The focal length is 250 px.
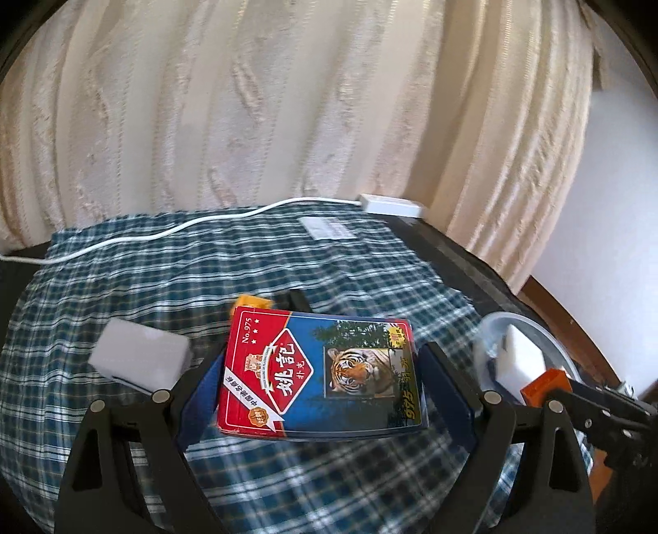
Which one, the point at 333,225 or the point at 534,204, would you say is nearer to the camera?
the point at 333,225

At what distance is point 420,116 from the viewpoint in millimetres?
452

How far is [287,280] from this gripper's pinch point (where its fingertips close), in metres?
0.180

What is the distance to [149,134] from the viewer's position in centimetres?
25.8

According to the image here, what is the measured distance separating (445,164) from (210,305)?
56.5cm

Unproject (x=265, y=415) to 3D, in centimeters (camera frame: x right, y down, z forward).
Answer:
(-2.3, 5.4, 8.4)

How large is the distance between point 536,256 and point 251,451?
5.277 ft

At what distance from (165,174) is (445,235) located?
1.913ft

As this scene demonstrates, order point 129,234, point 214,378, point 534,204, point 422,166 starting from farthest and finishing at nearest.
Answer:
1. point 534,204
2. point 422,166
3. point 129,234
4. point 214,378

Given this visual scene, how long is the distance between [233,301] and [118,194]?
0.965 ft

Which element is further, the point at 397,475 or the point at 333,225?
the point at 333,225

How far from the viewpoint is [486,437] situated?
4.9 centimetres

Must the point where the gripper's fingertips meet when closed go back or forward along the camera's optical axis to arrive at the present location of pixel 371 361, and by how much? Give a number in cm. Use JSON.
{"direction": "back", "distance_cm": 2.6}

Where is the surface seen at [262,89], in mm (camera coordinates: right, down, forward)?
(-95, -284, 302)

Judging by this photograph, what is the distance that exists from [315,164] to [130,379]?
1.416 feet

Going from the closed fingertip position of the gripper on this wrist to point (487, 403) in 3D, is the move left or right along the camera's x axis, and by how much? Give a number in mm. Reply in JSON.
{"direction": "right", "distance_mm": 55}

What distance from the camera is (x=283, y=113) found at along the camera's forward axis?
341 mm

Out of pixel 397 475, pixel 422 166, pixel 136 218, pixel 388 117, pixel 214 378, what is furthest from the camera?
pixel 422 166

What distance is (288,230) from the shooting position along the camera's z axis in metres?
0.404

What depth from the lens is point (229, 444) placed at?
0.145m

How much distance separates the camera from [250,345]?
0.101 m

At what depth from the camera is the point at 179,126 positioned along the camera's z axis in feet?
0.909

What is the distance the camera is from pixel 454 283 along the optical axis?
1.241ft

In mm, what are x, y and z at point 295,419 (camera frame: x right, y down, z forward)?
(-11, 55, 84)

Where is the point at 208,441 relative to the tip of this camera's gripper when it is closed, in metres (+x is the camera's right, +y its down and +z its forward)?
(-0.085, 0.088, 0.011)

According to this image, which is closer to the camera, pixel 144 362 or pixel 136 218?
pixel 144 362

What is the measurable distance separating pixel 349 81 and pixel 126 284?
44.3cm
